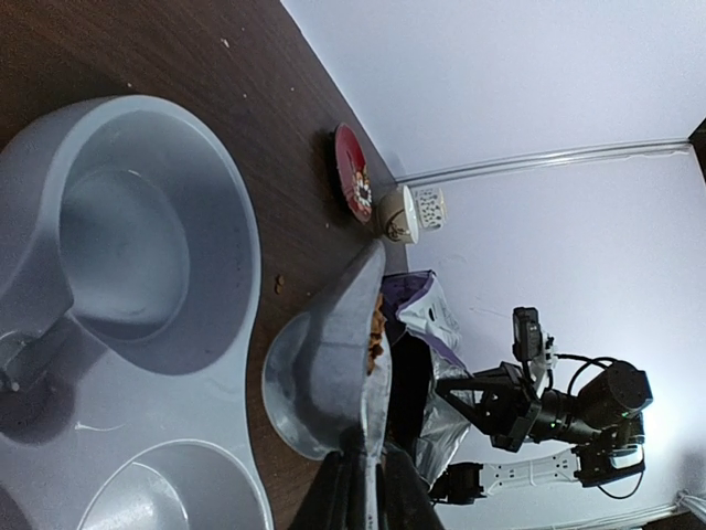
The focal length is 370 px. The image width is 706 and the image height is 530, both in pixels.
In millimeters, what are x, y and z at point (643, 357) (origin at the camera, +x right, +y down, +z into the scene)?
(737, 213, 769)

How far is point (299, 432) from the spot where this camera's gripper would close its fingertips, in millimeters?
22

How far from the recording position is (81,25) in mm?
136

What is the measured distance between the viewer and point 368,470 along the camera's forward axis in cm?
8.5

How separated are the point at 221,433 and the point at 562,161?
1.084 m

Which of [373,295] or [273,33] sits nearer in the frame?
[373,295]

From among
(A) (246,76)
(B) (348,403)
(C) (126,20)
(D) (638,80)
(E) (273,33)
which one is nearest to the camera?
(B) (348,403)

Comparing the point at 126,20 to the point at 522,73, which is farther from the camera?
the point at 522,73

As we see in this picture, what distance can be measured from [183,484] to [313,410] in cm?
13.8

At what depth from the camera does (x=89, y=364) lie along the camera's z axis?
0.101m

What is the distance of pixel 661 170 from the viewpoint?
0.830m

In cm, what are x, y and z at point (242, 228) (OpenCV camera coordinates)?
(-7.1, -2.8, 20.9)

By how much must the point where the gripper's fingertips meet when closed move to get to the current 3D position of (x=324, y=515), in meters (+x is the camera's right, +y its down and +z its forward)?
(-0.009, -0.006, -0.031)

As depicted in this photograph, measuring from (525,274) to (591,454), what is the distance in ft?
1.675

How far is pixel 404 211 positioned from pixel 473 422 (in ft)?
1.335

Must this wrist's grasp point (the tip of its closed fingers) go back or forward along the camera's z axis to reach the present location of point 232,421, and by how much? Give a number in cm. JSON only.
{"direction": "forward", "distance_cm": 7.3}

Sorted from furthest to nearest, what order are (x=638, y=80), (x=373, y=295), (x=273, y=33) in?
1. (x=638, y=80)
2. (x=273, y=33)
3. (x=373, y=295)

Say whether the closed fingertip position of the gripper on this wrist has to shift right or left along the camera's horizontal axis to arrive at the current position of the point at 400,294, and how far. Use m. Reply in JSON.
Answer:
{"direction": "right", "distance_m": 0.050}

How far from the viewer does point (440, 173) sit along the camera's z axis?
1.017m

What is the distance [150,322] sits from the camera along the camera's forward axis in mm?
175

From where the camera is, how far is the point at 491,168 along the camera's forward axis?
3.219ft

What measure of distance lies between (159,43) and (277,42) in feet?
0.737

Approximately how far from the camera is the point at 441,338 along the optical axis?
0.427 metres

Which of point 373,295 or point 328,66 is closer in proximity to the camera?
point 373,295

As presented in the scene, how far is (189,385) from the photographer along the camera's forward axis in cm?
14.5

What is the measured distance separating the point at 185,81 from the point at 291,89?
20.8cm

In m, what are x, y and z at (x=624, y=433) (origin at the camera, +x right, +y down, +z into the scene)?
(0.313, 0.188, 0.341)
